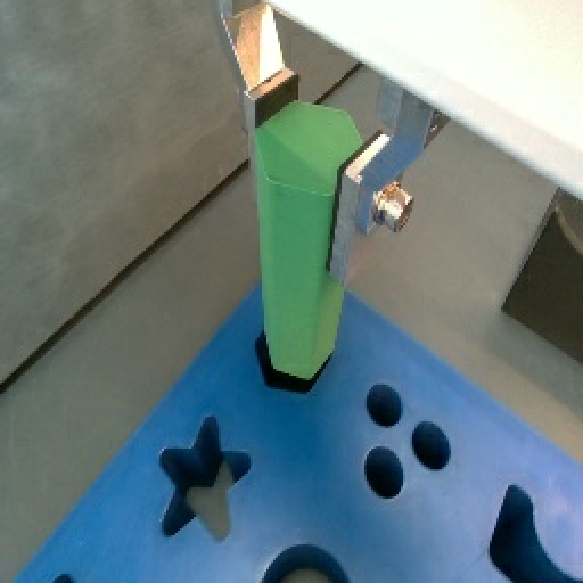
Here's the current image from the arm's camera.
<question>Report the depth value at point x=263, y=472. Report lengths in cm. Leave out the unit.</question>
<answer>17.3</answer>
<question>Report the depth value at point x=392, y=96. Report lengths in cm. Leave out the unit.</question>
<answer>9.6</answer>
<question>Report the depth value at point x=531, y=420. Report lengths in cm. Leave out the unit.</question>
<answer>22.9</answer>
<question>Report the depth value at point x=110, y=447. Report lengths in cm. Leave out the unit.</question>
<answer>23.4</answer>
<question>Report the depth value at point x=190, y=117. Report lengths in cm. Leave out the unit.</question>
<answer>33.5</answer>
